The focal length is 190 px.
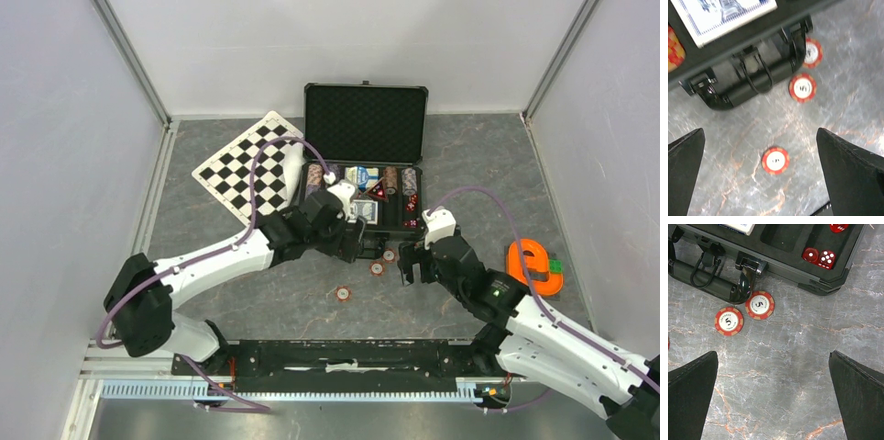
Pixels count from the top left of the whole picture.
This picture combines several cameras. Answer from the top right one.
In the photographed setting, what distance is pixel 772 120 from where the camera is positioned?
270mm

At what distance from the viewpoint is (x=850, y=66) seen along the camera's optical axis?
290mm

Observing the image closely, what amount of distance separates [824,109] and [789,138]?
66 mm

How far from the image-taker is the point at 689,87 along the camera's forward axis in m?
0.193

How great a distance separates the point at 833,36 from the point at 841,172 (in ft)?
0.736

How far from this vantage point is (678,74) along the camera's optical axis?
0.184 metres

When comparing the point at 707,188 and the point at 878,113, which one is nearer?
the point at 707,188

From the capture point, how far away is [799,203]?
0.296 meters

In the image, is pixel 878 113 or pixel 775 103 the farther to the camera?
pixel 878 113

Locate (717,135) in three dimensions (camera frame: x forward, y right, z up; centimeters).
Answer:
(25.3, -7.8, -3.7)

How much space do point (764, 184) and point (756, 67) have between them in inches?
6.49

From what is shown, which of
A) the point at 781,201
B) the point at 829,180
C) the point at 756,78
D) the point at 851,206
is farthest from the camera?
the point at 781,201

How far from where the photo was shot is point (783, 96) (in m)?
0.270

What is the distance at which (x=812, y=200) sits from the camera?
30.1cm

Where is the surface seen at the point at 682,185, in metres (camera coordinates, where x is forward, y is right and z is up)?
(0.103, -0.051, -0.043)

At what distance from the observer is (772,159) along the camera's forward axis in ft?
0.900

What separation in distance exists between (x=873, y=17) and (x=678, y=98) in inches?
11.56
